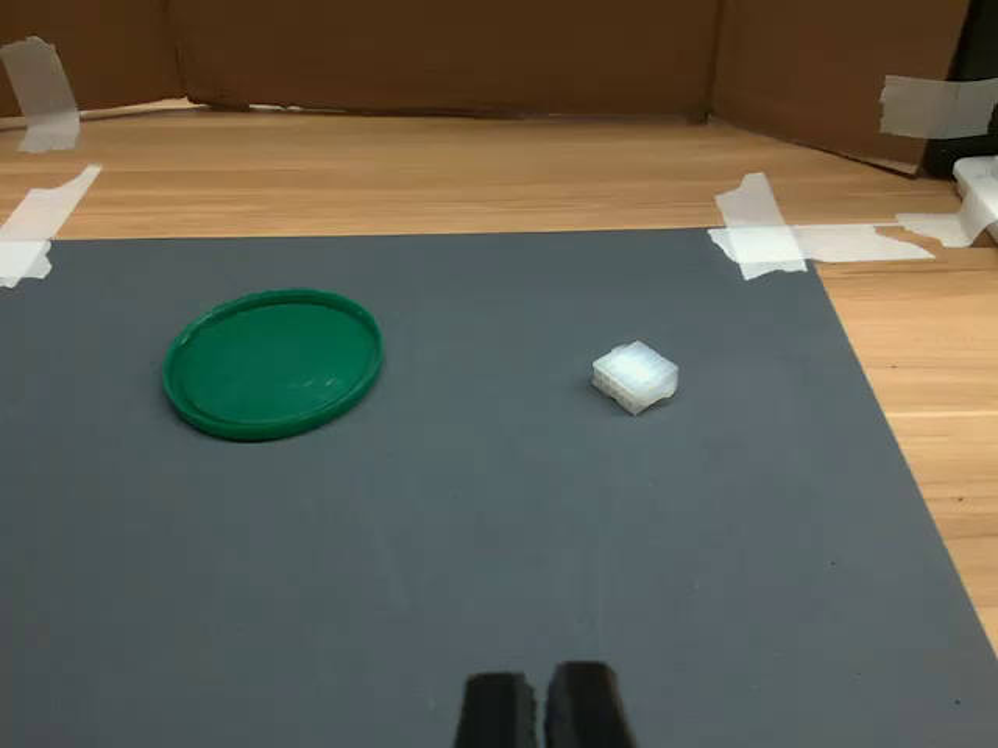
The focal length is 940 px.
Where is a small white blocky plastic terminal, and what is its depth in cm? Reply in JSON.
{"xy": [640, 377], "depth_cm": 36.7}
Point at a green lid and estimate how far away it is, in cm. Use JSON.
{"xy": [272, 365], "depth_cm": 38.8}
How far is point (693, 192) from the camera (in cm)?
49.9
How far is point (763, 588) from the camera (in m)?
0.30
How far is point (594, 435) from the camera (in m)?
0.36
